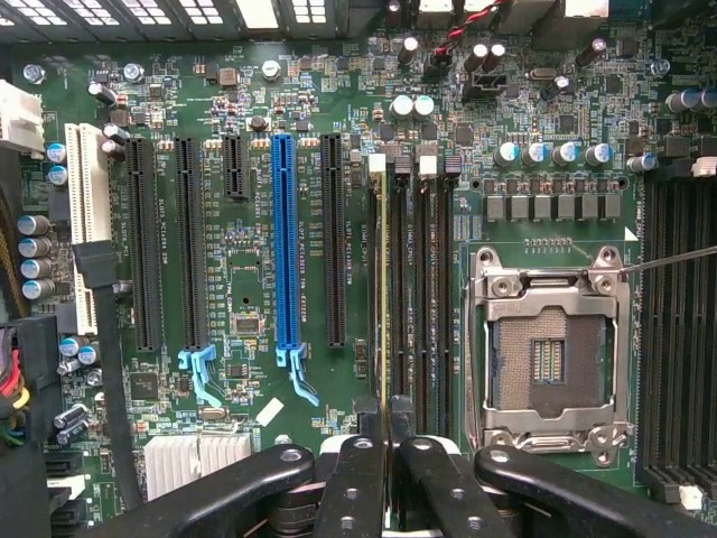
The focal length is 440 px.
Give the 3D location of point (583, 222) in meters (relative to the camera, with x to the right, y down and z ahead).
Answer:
(0.102, -0.024, 0.198)

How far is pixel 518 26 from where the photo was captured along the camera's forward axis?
0.603 ft

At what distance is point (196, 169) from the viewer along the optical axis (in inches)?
7.39

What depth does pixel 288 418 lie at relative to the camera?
201mm

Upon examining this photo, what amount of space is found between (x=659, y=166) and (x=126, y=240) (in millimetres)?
241

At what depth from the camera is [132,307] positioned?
0.195 m

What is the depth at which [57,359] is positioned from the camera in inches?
7.54

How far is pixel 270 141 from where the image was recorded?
0.190 metres

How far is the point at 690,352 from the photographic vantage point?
0.664 ft

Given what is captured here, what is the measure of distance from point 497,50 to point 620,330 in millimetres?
135

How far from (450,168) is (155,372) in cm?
15.6

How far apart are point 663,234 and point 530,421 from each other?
0.342 feet

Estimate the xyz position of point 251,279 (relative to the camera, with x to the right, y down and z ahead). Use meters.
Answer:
(-0.047, 0.002, 0.196)

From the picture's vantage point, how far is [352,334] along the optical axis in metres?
0.199

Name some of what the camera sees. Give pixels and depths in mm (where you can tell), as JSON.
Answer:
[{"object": "CPU socket", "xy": [549, 359], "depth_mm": 199}, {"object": "ram", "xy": [383, 291]}, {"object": "black cable", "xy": [106, 337]}]
